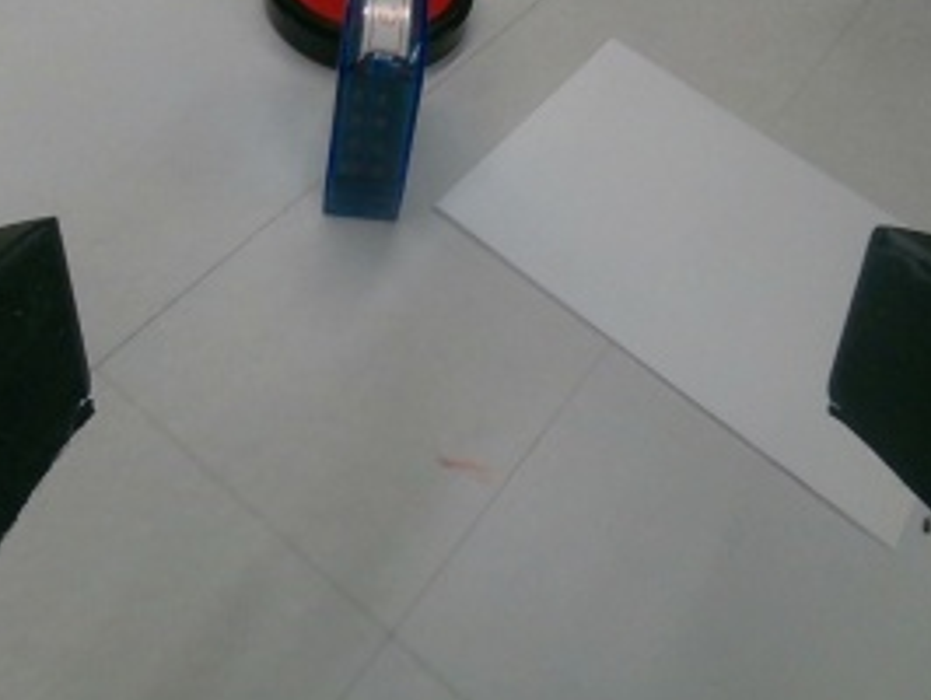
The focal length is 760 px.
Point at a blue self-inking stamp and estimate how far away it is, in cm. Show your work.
Location: (383, 43)
Edges: (341, 75), (421, 84)
Size in pixels = sqrt((421 - 341)**2 + (84 - 75)**2) = 81 px
Actual size ~ 1.8 cm
Distance from the camera = focal length * actual size / size in pixels = 760 * 1.8 / 81 = 16.9 cm
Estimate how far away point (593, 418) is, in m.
0.192
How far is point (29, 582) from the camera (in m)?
0.155
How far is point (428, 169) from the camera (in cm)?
22.5
